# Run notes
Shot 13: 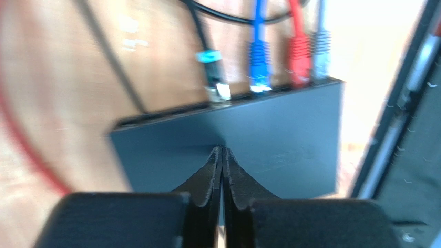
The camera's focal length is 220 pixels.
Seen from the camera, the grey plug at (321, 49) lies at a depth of 15cm.
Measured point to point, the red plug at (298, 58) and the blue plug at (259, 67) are 3cm apart.
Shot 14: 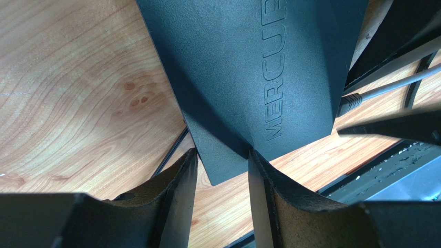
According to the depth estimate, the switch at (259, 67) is 11cm from the camera.
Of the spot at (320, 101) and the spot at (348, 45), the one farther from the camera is the spot at (320, 101).
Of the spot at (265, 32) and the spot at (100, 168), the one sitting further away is the spot at (100, 168).
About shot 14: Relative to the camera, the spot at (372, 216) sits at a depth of 3cm.
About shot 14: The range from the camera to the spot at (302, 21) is 10cm.
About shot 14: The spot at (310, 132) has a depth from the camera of 16cm.
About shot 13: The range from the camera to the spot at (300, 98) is 15cm.
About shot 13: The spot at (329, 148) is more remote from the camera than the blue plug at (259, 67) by 3cm.
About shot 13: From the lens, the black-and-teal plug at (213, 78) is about 15cm away.
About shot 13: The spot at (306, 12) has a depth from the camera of 15cm.
